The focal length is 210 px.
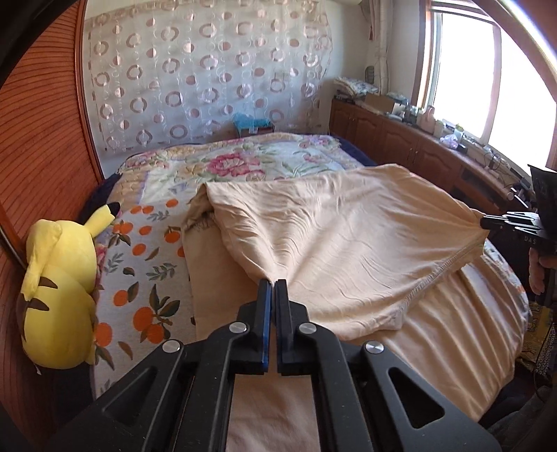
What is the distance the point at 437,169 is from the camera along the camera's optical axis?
109.2 centimetres

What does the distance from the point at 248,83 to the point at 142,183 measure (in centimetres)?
140.9

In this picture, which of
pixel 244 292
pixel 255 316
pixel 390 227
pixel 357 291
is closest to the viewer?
pixel 255 316

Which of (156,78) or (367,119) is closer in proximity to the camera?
(156,78)

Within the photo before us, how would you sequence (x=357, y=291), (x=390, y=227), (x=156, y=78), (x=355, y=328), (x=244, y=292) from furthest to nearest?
(x=156, y=78)
(x=390, y=227)
(x=244, y=292)
(x=357, y=291)
(x=355, y=328)

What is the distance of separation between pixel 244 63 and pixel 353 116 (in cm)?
110.0

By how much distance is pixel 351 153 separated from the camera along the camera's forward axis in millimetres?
1219

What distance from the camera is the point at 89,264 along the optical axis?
1.277ft

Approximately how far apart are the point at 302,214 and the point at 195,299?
5.53 inches

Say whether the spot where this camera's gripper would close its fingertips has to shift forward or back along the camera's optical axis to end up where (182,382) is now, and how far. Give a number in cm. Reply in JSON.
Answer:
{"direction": "back", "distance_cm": 7.5}

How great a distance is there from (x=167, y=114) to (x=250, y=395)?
6.519 ft

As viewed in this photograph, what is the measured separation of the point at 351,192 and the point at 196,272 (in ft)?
0.727

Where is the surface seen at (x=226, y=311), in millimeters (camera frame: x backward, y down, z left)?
(-187, 70, 44)

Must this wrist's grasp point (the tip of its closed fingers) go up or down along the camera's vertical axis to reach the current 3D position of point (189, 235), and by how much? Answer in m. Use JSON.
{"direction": "up", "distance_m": 0.034}

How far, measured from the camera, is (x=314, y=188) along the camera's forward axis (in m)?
0.273

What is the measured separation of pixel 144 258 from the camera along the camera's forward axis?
228 millimetres

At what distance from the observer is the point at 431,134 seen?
1.217 meters

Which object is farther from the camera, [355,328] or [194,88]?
[194,88]

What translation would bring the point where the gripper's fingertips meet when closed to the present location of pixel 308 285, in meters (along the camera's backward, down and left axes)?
(-0.033, 0.005, -0.027)

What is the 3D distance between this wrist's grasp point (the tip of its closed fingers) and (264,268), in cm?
2.3

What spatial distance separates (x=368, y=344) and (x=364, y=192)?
0.256 metres

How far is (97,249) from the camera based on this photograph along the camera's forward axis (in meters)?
0.453

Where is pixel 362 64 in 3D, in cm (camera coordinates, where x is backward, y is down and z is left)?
(-165.2, -185.9, -97.2)

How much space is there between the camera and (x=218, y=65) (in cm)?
135.0

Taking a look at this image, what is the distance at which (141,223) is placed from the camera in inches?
10.75

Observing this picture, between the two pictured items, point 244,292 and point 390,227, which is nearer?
point 244,292

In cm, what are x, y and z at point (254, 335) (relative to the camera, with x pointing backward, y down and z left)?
(-7.6, 3.8, 0.7)
